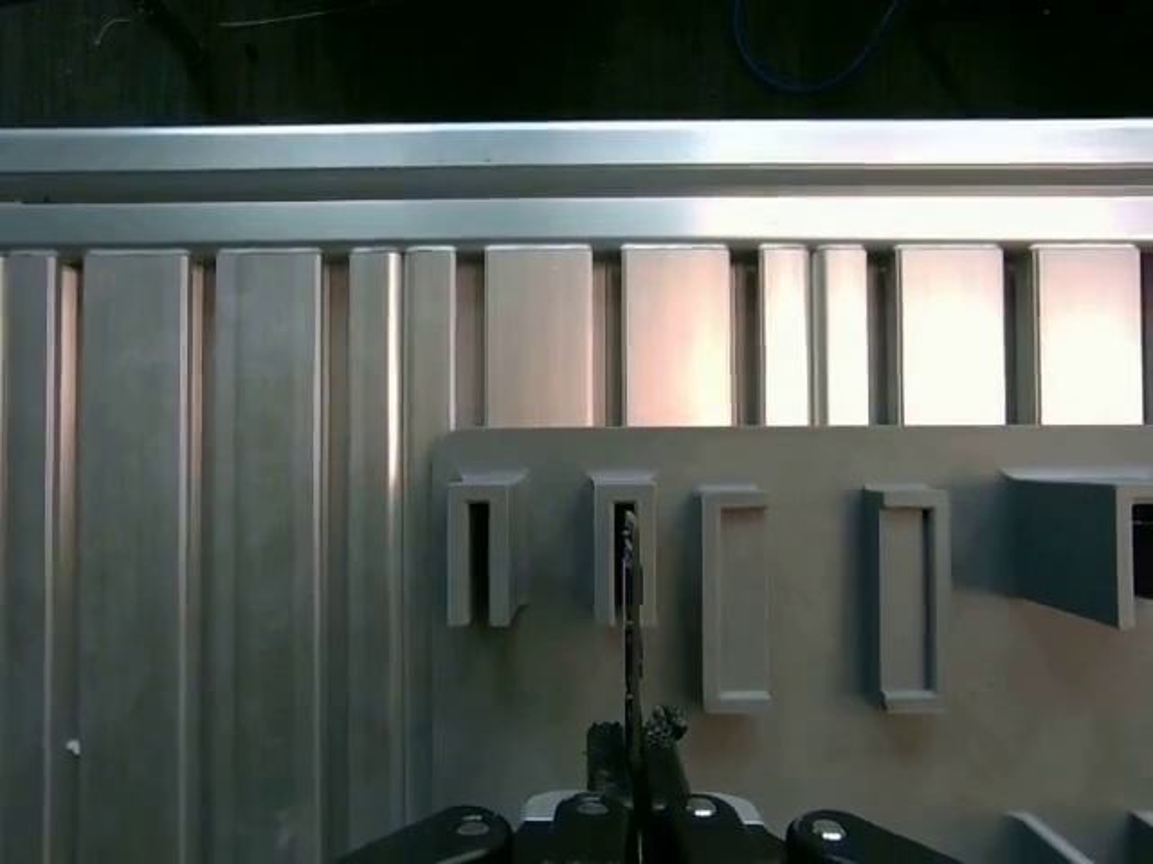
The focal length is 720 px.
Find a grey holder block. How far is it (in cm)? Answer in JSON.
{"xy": [910, 557], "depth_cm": 18.9}
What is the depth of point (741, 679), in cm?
18.8
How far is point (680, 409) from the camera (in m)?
0.204
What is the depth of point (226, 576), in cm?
20.5
